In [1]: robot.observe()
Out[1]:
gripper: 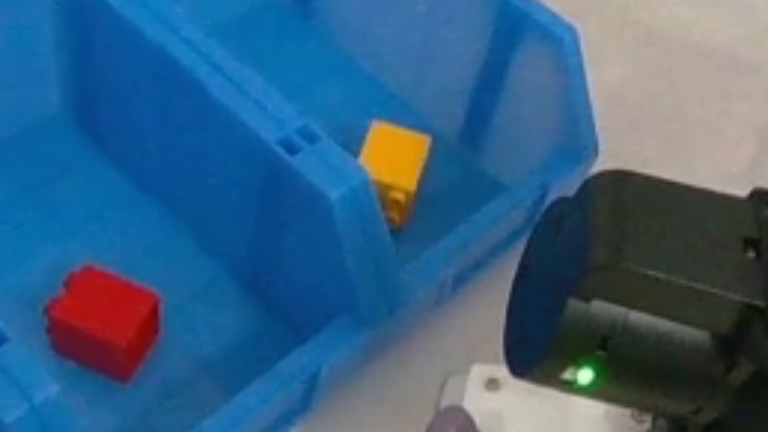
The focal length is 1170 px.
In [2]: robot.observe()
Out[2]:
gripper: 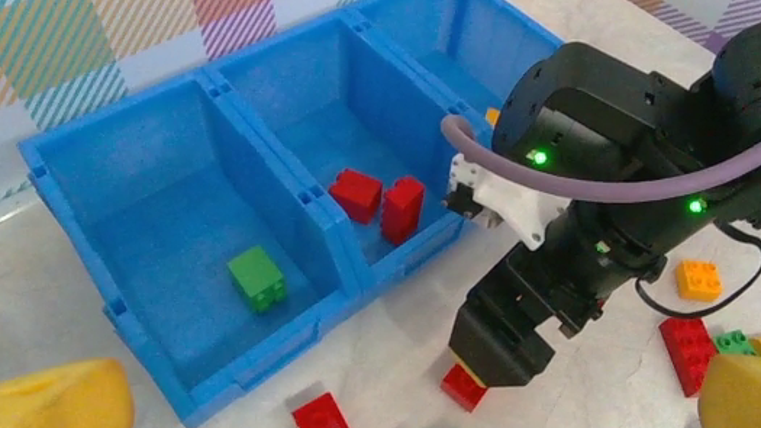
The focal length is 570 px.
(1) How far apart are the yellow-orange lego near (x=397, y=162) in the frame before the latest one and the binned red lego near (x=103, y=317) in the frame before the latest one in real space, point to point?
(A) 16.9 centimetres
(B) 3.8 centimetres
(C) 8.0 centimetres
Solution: A
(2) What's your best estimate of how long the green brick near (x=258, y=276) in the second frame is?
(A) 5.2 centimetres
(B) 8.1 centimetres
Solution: A
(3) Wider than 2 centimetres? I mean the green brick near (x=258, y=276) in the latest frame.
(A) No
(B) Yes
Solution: B
